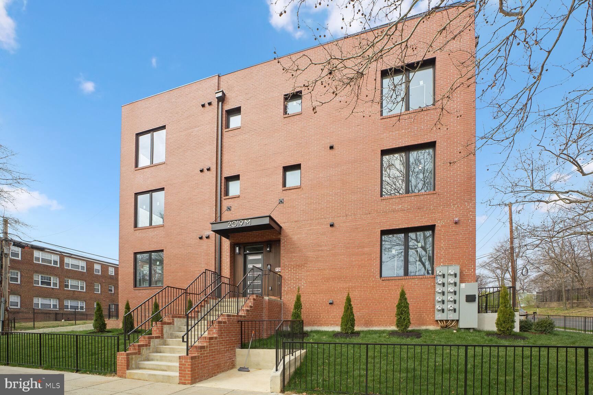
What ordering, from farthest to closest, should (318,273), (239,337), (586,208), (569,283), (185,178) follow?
(569,283) > (185,178) > (318,273) > (239,337) > (586,208)

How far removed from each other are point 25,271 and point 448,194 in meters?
37.9

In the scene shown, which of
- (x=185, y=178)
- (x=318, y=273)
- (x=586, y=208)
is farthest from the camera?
(x=185, y=178)

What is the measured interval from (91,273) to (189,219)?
34.8 metres

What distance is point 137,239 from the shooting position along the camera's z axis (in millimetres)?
17250

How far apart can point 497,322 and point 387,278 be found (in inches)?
127

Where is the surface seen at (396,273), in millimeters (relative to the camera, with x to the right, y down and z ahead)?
(3180, 2428, 12617)

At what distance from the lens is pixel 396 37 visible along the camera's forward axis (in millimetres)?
11531

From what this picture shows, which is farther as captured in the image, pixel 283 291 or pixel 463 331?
pixel 283 291

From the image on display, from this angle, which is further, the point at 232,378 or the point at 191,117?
the point at 191,117

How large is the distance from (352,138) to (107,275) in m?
42.9

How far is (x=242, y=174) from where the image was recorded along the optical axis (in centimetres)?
1527

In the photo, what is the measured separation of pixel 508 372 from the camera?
812 centimetres

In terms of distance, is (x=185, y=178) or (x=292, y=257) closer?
(x=292, y=257)

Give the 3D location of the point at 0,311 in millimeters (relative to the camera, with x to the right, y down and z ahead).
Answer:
(-14456, 5566, 19359)

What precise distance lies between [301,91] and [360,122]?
2669 millimetres

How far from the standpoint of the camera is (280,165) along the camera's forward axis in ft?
47.8

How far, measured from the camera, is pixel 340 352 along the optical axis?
30.1 feet

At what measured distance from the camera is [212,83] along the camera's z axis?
54.3 feet

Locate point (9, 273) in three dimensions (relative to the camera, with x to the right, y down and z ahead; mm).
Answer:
(-24910, 6596, 34438)

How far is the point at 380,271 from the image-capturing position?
504 inches

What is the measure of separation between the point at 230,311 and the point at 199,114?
8.64 m

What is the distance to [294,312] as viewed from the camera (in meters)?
12.8
